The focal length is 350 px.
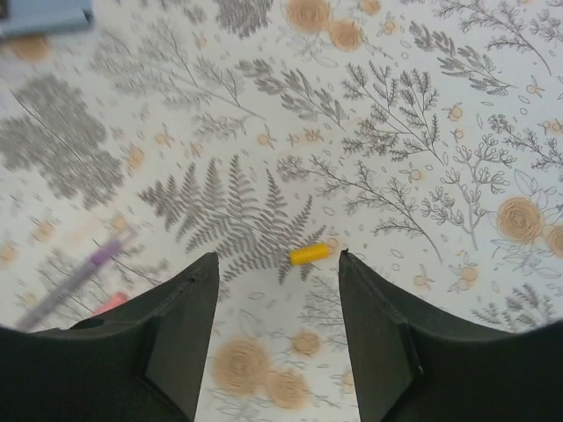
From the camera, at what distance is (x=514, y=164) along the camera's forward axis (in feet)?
0.981

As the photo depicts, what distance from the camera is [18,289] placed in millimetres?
278

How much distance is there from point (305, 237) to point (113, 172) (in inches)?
6.75

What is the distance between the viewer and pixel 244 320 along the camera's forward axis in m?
0.279

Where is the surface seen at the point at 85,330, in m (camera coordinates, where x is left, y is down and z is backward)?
(0.037, 0.022, -0.065)

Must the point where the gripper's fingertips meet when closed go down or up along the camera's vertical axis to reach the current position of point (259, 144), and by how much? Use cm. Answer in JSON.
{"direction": "up", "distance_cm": 7.9}

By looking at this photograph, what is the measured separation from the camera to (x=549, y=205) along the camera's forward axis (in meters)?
0.295

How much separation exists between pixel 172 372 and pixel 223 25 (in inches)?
12.21

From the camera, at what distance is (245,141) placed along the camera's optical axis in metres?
0.298

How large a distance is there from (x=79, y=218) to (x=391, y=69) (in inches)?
11.78

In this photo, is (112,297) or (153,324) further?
(112,297)

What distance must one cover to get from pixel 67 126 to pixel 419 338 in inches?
13.02

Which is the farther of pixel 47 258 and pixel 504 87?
pixel 504 87

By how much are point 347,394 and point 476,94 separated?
281mm

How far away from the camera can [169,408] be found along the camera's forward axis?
84 mm

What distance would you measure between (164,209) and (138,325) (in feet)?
0.756

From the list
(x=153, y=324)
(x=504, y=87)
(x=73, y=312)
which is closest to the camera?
(x=153, y=324)

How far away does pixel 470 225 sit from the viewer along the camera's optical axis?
0.292 meters

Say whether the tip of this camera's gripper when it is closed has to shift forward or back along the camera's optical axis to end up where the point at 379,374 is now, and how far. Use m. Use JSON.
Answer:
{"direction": "back", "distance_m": 0.063}

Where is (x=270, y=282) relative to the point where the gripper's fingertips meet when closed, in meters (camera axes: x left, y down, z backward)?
(0.008, 0.036, -0.133)

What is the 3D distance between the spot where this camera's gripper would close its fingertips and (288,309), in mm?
143

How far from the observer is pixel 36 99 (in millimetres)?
299

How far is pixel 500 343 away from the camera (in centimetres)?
4.3

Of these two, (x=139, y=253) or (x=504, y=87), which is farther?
(x=504, y=87)

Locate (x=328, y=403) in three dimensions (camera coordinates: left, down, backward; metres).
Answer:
(-0.037, 0.150, -0.271)

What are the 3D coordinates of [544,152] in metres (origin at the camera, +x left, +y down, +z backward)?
(-0.232, -0.055, -0.301)

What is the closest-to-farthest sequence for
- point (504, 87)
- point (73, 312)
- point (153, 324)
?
point (153, 324) → point (73, 312) → point (504, 87)
